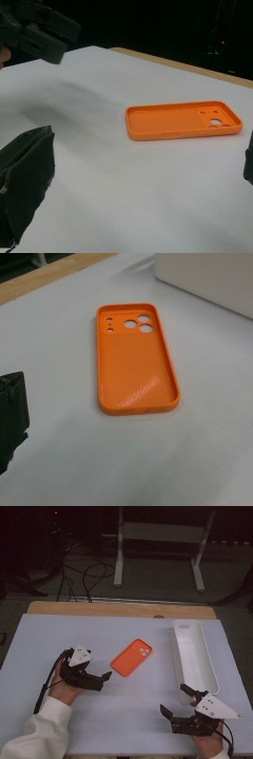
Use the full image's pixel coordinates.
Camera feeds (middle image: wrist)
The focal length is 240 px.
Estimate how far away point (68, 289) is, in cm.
35.5
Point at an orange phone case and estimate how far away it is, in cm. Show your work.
Position in the image: (135, 360)
Edges: (97, 361), (170, 356)
Size in the image = sqrt((170 - 97)^2 + (361 - 356)^2) = 73 px
Real size ≈ 7.7 cm
Depth = focal length * real size / size in the image = 240 * 7.7 / 73 = 25.3 cm
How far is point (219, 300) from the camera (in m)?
0.312
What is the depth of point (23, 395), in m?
0.082
